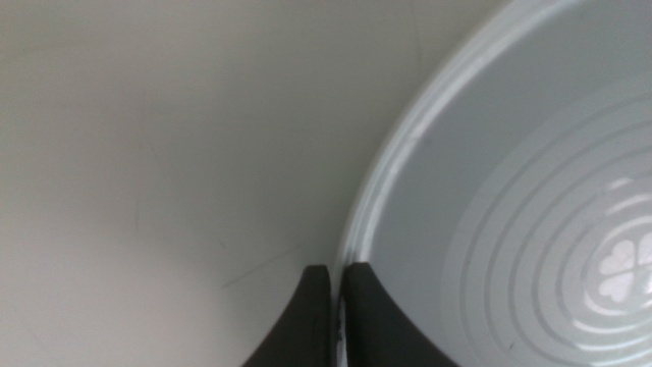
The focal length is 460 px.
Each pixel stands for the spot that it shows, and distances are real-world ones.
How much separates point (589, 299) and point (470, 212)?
4.6 centimetres

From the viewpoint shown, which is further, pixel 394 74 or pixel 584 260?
pixel 584 260

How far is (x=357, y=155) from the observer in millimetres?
105

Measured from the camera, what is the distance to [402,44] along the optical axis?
97mm

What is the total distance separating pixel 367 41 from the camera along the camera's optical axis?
9.6 cm

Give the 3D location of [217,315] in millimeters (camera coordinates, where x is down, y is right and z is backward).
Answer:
(34, -27, -118)

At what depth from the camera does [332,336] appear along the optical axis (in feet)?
0.37

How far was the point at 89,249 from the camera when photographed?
10.8 centimetres

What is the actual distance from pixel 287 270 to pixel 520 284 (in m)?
0.06

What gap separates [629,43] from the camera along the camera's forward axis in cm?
10.4

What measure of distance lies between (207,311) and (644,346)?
0.12m

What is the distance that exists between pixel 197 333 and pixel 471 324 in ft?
0.24

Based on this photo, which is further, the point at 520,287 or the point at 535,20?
the point at 520,287

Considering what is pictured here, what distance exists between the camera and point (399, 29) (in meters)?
0.10

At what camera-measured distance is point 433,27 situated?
0.10 meters

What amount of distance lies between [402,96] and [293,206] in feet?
0.12

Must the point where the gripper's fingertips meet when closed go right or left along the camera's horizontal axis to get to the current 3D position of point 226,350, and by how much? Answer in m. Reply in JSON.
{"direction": "left", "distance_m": 0.030}

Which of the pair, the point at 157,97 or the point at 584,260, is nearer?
the point at 157,97

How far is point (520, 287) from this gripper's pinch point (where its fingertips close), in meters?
0.05

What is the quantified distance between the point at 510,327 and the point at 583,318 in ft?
0.07

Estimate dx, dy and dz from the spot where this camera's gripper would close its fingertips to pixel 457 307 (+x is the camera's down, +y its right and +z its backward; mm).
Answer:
(2, 31, -4)

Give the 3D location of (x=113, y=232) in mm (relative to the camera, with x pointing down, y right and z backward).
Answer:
(11, -49, -107)

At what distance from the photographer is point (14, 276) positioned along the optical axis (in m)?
0.11

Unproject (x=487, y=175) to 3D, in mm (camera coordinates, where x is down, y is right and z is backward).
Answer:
(-2, 39, -111)
